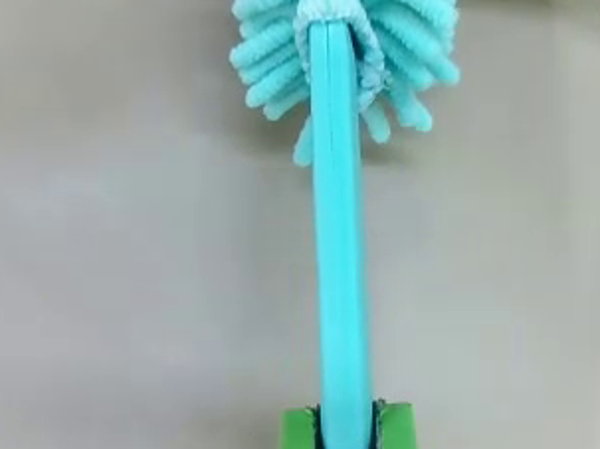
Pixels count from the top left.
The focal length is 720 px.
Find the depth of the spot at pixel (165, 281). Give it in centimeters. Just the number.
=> 24.6
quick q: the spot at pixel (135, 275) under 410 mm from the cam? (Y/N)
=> Y.
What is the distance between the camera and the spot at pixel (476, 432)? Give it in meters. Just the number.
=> 0.243
